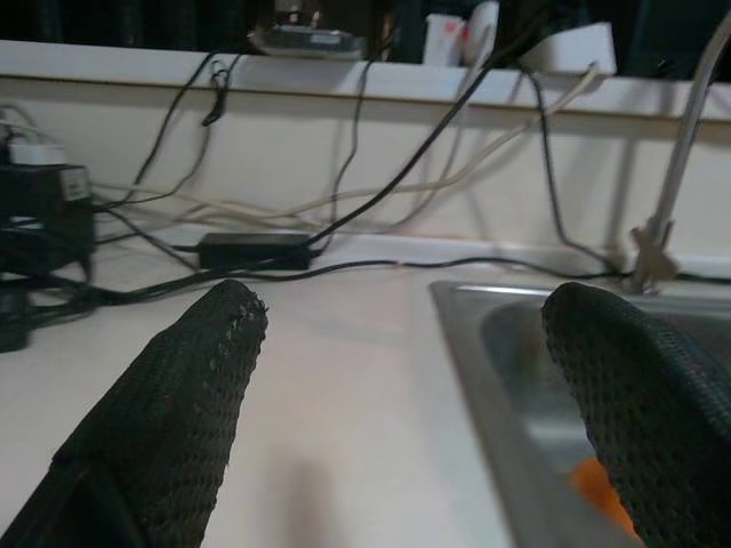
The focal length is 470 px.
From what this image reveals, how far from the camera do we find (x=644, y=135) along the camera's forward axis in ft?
1.820

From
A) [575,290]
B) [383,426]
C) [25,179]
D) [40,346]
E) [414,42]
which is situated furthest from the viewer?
[414,42]

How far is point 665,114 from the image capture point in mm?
526

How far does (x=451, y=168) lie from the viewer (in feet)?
1.835

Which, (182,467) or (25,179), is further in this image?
(25,179)

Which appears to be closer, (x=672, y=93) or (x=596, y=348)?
(x=596, y=348)

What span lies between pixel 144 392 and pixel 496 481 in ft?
0.733

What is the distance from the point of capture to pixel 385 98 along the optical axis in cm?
53.4

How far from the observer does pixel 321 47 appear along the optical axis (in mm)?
476

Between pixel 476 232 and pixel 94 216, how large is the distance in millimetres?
483

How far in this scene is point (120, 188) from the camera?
0.566 meters

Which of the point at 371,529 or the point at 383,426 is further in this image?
the point at 383,426

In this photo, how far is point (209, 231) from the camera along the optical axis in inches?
22.98

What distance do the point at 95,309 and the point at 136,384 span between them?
1.360 feet

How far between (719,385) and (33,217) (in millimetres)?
588

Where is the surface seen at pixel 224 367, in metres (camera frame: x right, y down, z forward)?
(-0.025, 0.016, 0.077)

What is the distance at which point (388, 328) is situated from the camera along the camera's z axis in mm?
425

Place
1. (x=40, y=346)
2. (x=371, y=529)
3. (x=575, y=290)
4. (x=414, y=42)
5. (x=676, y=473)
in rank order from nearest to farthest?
(x=676, y=473) → (x=575, y=290) → (x=371, y=529) → (x=40, y=346) → (x=414, y=42)

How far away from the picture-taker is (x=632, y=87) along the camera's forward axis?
0.514 meters

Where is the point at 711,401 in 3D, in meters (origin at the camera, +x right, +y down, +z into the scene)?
(0.045, 0.017, 0.059)

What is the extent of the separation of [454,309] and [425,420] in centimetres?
19.5

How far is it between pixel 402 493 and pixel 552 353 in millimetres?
161

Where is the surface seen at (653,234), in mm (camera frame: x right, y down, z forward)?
(334, -48, 532)
